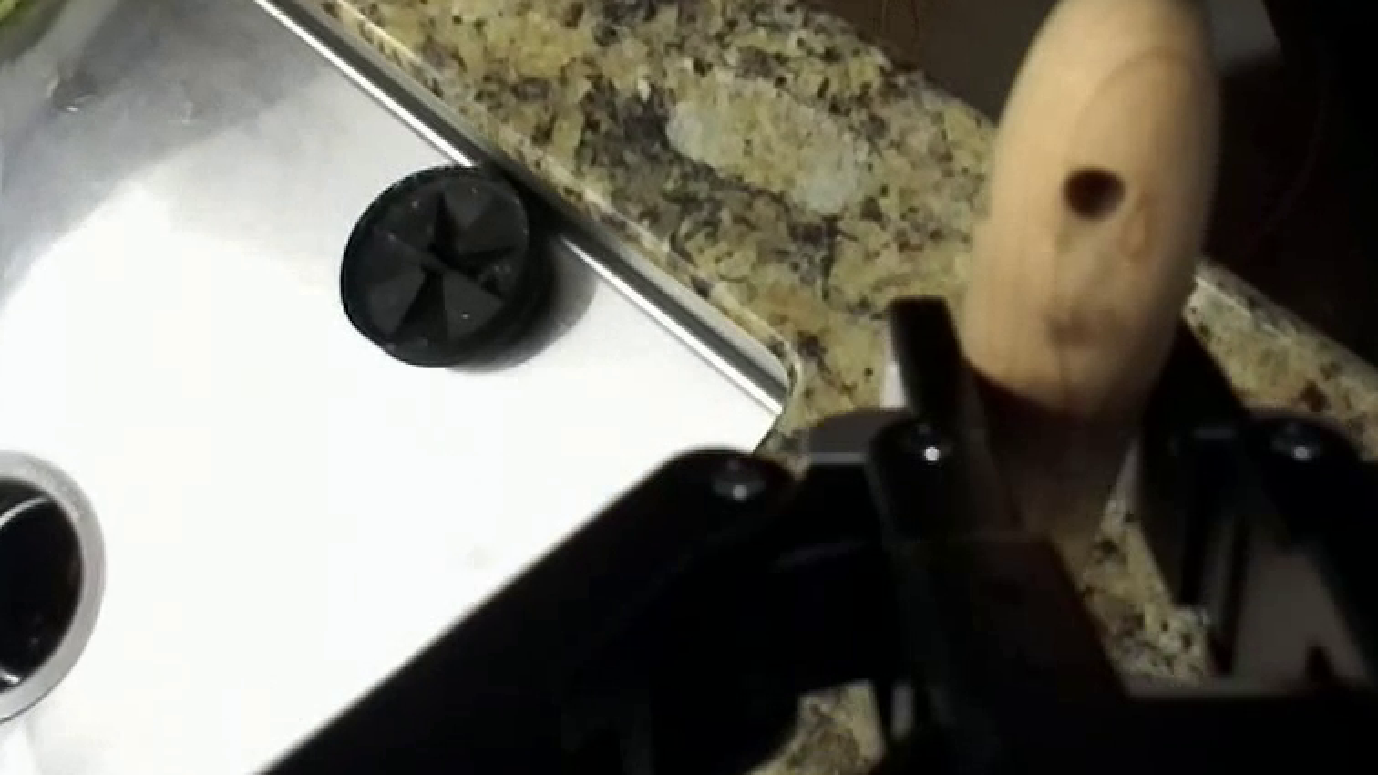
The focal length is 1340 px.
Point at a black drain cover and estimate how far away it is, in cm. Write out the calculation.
Position in the image: (442, 259)
Endpoints: (341, 267), (549, 267)
Apparent size = 549 - 341 = 208 px
Physical size ≈ 8.6 cm
Distance from the camera = focal length × physical size / apparent size = 1340 × 8.6 / 208 = 55.4 cm
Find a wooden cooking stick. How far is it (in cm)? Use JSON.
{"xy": [1090, 232], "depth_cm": 13.6}
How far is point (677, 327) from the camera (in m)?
0.541
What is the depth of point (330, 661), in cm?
53.2
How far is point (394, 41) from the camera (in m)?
0.413
